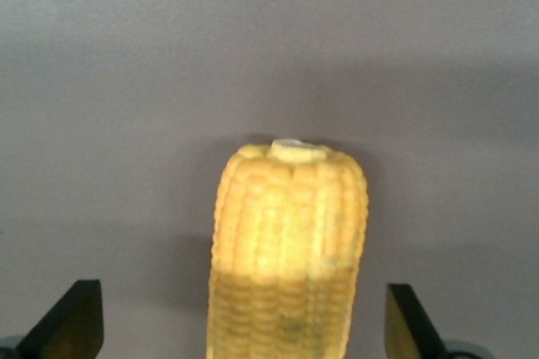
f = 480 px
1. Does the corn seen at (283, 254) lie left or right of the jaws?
right
